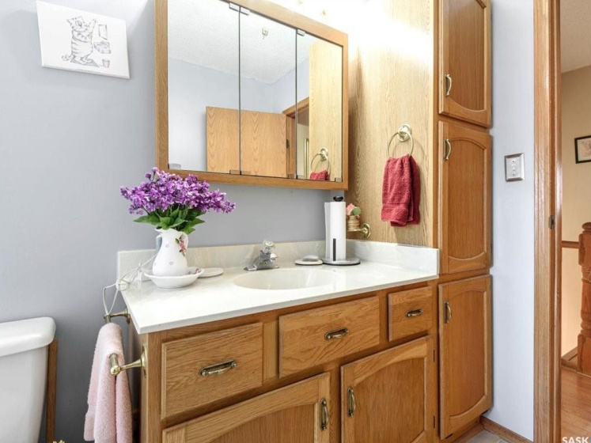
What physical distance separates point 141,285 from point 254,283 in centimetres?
42

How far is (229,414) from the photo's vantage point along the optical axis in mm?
759

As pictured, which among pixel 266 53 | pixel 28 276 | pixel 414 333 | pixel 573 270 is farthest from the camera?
pixel 573 270

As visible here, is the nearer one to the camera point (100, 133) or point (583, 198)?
point (100, 133)

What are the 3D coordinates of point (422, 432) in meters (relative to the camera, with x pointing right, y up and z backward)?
(0.50, -0.83, -1.21)

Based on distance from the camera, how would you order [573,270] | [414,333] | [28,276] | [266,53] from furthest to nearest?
[573,270] > [266,53] > [414,333] > [28,276]

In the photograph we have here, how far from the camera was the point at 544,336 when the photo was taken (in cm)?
131

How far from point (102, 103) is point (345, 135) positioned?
1.07 meters

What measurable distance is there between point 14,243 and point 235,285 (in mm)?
710

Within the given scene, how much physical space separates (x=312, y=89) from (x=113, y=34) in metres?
0.85

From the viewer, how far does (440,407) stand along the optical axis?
50.1 inches

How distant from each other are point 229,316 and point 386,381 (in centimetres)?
67

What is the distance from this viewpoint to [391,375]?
3.59 ft

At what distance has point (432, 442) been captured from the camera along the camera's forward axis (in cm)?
124

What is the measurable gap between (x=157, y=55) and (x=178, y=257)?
76 centimetres

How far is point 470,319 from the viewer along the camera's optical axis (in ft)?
4.61

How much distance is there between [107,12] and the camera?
1.09 m

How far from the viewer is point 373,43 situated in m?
1.54

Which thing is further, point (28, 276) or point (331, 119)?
point (331, 119)

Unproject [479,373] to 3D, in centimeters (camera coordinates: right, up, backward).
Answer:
(86, -72, -144)

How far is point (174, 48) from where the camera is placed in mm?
1171

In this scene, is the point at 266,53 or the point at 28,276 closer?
the point at 28,276

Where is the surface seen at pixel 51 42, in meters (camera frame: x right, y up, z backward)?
(-0.81, 0.59, -0.99)
